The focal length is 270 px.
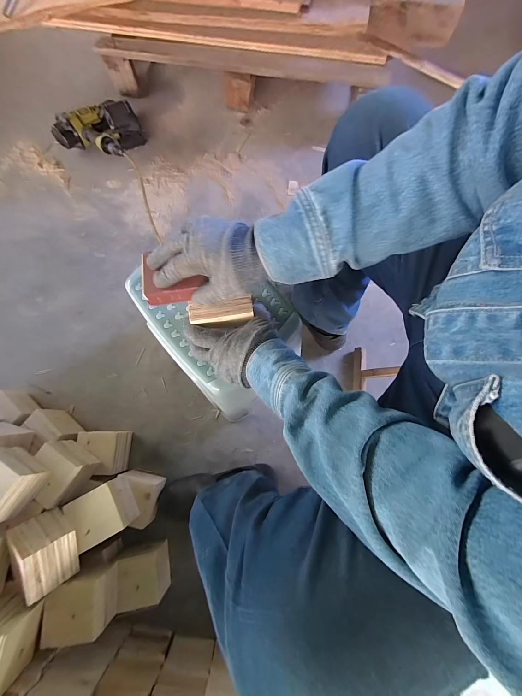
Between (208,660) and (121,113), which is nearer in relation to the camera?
(208,660)

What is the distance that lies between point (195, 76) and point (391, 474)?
4.811 feet

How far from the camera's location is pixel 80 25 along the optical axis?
899mm

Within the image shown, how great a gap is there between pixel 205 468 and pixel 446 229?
0.681m

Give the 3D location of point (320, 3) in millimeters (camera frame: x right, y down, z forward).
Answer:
(161, -935, 743)

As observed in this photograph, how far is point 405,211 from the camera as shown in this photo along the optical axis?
26.8 cm

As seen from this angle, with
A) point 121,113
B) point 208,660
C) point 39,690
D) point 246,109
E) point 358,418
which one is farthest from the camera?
point 246,109

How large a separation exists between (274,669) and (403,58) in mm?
1401

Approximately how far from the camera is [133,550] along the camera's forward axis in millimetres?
647

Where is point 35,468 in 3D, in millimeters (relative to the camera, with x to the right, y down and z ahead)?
(-440, 236, 533)

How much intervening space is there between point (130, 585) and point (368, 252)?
0.770 m

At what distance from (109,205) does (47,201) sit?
220mm

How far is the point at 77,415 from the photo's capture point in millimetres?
745

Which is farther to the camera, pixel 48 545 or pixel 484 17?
pixel 484 17

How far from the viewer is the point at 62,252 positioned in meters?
0.876

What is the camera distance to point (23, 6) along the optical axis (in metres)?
0.669

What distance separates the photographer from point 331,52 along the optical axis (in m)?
0.862

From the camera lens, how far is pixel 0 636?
42.9cm

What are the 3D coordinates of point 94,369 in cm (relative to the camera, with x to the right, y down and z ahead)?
(-47.4, 6.2, 77.9)

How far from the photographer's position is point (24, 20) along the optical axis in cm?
67.7

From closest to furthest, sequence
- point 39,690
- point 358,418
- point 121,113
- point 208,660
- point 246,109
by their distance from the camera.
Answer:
1. point 358,418
2. point 39,690
3. point 208,660
4. point 121,113
5. point 246,109

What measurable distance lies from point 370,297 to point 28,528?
97.0 centimetres
